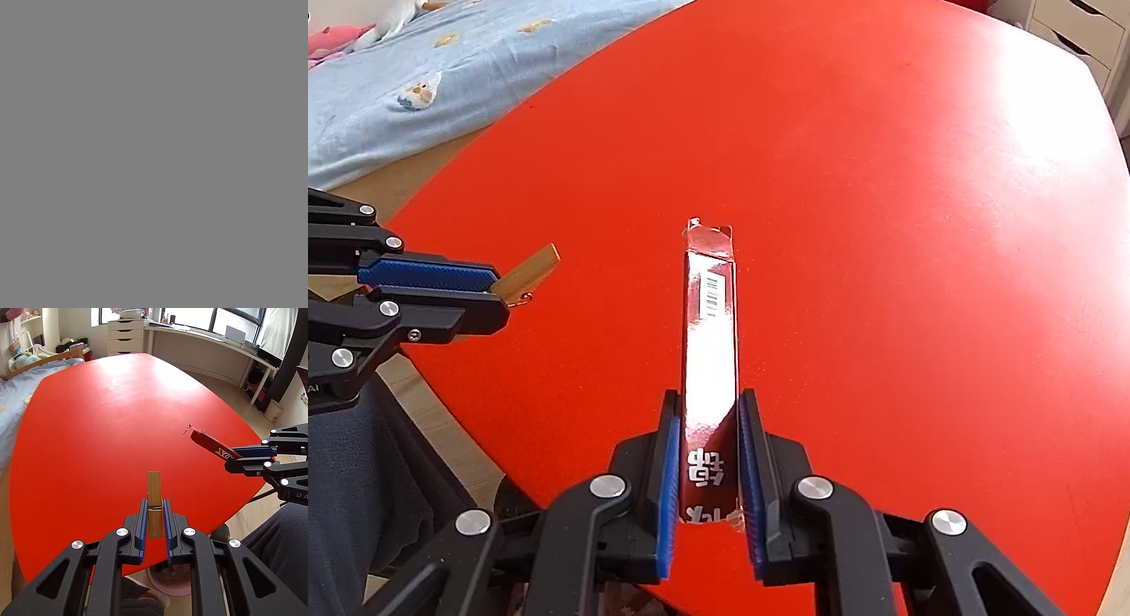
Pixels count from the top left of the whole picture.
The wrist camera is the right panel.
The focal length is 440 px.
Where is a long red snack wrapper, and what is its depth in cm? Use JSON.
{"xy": [710, 327], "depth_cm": 12.4}
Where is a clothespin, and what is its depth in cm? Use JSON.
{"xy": [531, 266], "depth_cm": 16.2}
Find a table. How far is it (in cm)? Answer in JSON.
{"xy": [884, 206], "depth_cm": 23.9}
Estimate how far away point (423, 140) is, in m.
0.559
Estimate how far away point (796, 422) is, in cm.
17.4
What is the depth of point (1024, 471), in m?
0.145
